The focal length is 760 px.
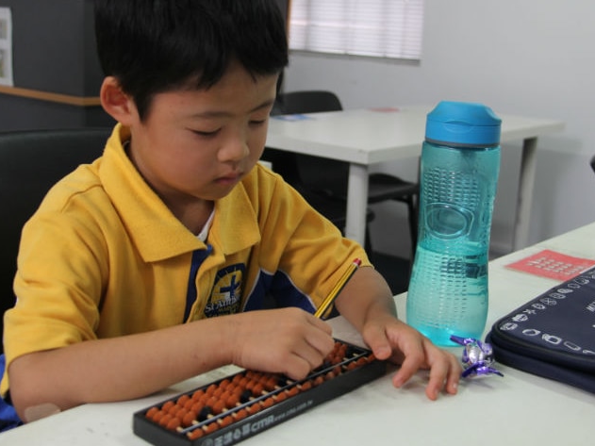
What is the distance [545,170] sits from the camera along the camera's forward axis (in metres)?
3.17

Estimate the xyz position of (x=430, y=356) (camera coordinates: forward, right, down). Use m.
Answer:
(0.75, 0.13, 0.13)

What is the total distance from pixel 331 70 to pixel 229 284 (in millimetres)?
2893

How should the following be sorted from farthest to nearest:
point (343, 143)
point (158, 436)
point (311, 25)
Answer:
1. point (311, 25)
2. point (343, 143)
3. point (158, 436)

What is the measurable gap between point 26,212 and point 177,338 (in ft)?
1.09

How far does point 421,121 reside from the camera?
8.79 feet

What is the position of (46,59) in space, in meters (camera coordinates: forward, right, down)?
(3.00, -0.99, -0.65)

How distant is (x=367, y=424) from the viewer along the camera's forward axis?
0.64 m

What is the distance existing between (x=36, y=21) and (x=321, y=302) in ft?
8.03

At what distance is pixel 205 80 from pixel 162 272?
23 centimetres

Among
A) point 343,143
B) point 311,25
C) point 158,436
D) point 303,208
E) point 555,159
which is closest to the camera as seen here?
point 158,436

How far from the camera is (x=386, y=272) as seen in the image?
3.36 m

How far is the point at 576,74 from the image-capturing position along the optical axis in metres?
2.99

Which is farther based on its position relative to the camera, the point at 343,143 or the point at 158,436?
the point at 343,143

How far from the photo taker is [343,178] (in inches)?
113

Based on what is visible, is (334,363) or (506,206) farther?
(506,206)

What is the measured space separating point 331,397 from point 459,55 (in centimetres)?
283

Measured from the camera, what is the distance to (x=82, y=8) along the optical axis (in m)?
2.77

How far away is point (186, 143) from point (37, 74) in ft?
8.34

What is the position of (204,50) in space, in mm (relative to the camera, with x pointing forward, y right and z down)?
(746, -92, -170)

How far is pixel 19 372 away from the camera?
0.69 metres

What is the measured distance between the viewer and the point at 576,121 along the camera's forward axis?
3.03 meters

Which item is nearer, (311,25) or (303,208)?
(303,208)
